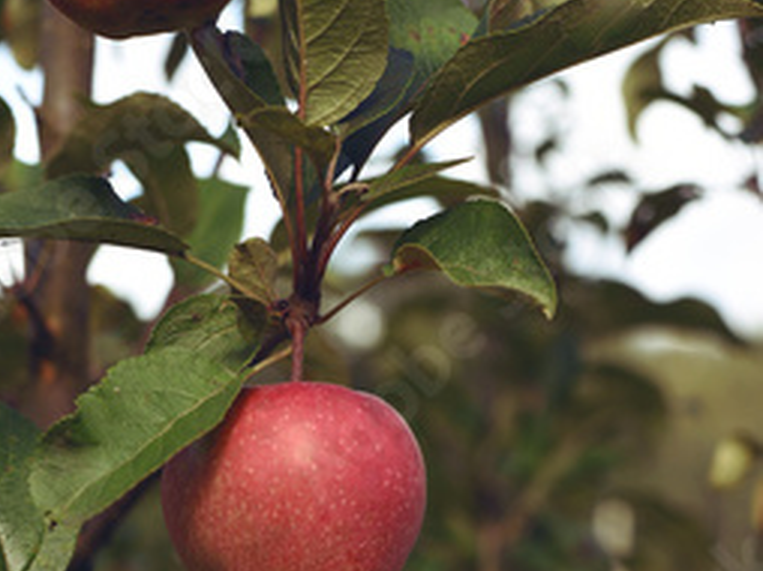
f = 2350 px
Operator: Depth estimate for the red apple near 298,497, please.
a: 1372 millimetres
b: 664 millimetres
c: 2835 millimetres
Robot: b: 664 millimetres
